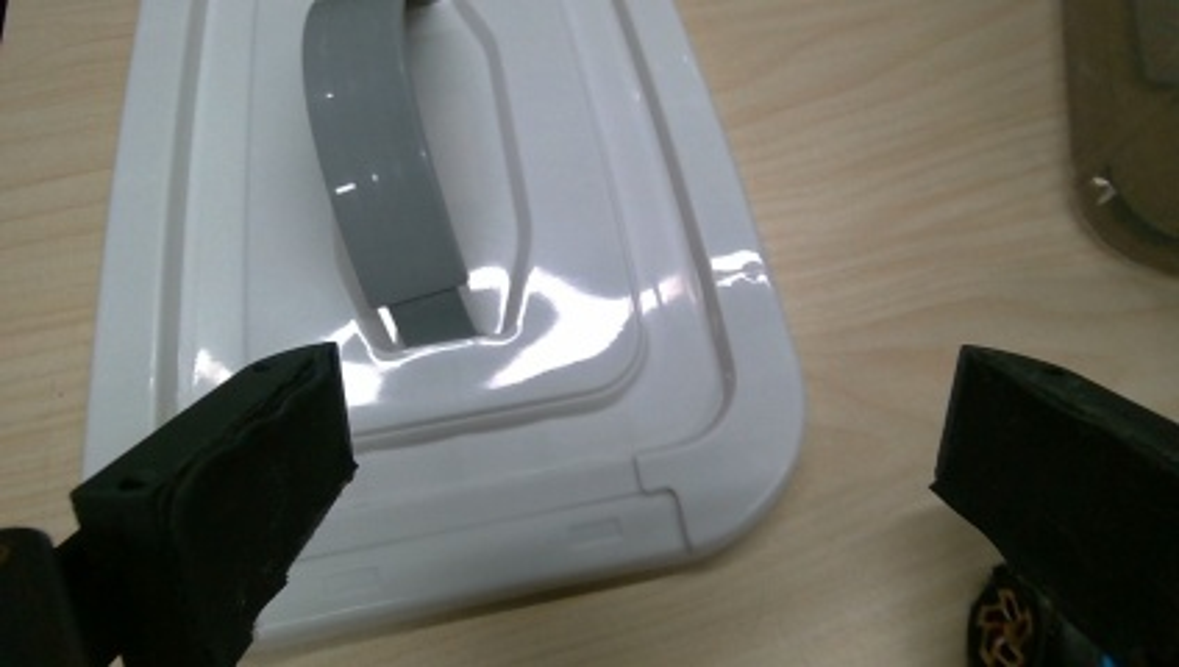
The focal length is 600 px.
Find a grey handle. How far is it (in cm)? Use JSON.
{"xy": [387, 179], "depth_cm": 13.1}
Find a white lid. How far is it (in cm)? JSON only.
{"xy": [418, 279], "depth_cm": 13.9}
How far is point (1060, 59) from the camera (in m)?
0.204
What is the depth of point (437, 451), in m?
0.150
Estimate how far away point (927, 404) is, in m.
0.156
